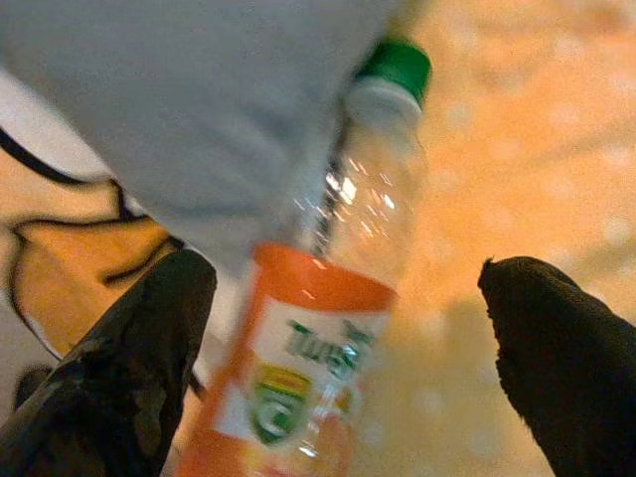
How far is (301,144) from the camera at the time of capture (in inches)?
5.28

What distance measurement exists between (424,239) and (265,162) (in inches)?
2.89

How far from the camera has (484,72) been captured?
17.0 centimetres

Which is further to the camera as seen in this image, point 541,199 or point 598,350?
point 541,199

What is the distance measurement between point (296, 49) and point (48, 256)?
12.7cm

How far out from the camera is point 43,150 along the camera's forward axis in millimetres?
169

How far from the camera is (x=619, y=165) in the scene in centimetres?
15.9

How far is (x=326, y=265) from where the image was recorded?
0.426ft

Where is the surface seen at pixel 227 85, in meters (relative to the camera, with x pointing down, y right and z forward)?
(-0.038, -0.023, 0.103)

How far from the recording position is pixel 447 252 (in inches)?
6.26

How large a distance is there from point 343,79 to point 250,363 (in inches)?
3.80

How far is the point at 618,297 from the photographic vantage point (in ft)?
0.533

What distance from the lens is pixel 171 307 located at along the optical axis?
7.7cm

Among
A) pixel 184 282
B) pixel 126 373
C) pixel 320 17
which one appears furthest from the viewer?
pixel 320 17

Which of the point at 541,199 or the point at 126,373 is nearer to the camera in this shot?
the point at 126,373

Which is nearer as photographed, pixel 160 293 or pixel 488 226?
pixel 160 293

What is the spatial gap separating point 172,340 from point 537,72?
17.4 centimetres

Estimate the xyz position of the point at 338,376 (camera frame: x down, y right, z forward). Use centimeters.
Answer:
(4.3, 0.7, 12.6)

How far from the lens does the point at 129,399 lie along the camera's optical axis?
61 mm

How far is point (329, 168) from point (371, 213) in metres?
0.023

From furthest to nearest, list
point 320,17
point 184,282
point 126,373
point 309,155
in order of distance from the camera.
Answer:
point 309,155
point 320,17
point 184,282
point 126,373

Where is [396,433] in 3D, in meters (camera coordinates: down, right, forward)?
(0.076, 0.030, 0.155)

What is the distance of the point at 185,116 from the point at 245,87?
17mm
